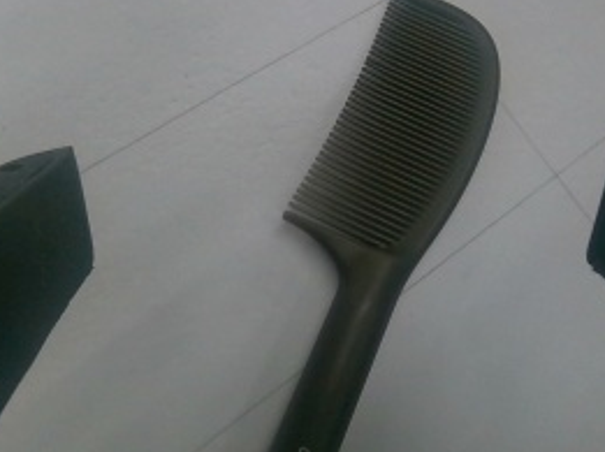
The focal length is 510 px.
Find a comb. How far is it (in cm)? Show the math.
Location: (397, 165)
Edges: (285, 214), (409, 272)
Span in the image = sqrt((409 - 285)^2 + (272 - 214)^2) = 137 px
Actual span: about 4.4 cm
Distance from the camera = focal length * actual span / span in the image = 510 * 4.4 / 137 = 16.4 cm
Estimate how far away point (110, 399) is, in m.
0.152
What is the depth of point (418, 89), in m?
0.182
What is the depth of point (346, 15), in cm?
18.9
